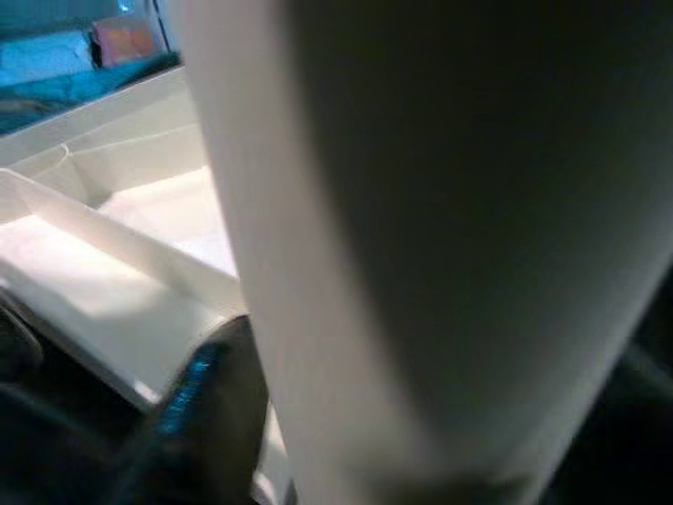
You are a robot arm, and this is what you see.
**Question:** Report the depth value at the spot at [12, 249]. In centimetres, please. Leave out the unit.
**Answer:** 23.8

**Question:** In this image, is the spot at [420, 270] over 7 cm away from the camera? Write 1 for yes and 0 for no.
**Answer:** 0

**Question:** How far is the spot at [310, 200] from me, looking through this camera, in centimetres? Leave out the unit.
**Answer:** 5.3

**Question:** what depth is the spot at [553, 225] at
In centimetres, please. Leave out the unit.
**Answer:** 5.3

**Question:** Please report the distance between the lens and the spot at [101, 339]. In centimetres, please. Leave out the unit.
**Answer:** 17.9

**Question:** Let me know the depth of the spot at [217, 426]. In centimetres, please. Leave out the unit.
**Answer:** 6.3

